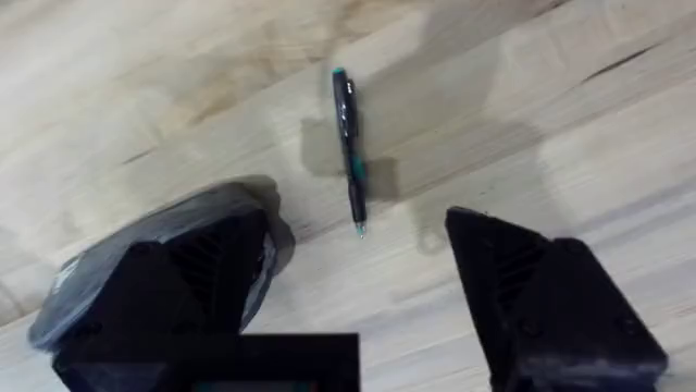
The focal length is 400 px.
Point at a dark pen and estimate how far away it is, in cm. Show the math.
Pixel: (344, 87)
Opposite edges: (341, 68), (362, 237)
Span in pixels = √((362 − 341)² + (237 − 68)²) = 170 px
True span ≈ 14.6 cm
Distance from the camera = focal length × true span ÷ span in pixels = 400 × 14.6 ÷ 170 = 34.4 cm
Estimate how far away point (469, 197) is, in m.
0.339
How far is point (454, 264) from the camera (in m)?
0.358
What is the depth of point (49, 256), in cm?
39.9
